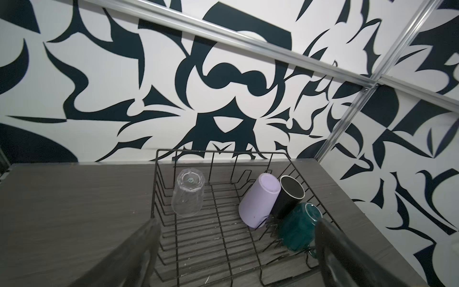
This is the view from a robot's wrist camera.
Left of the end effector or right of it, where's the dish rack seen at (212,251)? Looks like left.
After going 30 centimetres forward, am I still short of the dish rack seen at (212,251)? No
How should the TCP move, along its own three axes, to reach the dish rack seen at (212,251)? The gripper should go 4.9 centimetres to the left, 30.1 centimetres down and 15.8 centimetres forward.
